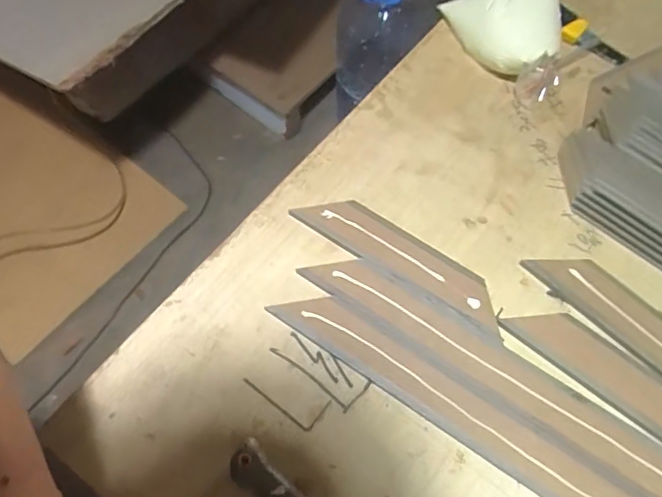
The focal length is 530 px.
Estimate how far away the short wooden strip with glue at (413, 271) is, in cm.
49.2
